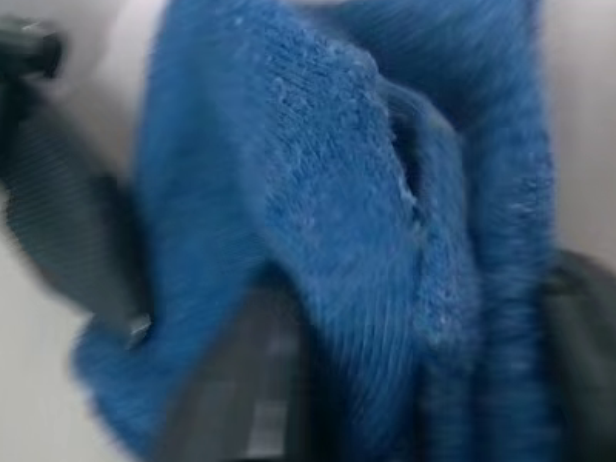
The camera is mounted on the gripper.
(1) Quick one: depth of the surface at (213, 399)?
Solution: Approximately 65 millimeters
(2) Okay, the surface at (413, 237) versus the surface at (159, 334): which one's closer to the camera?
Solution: The surface at (413, 237)
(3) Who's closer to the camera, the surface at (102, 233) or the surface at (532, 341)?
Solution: The surface at (532, 341)
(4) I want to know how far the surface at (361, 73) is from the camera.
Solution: Approximately 79 millimeters
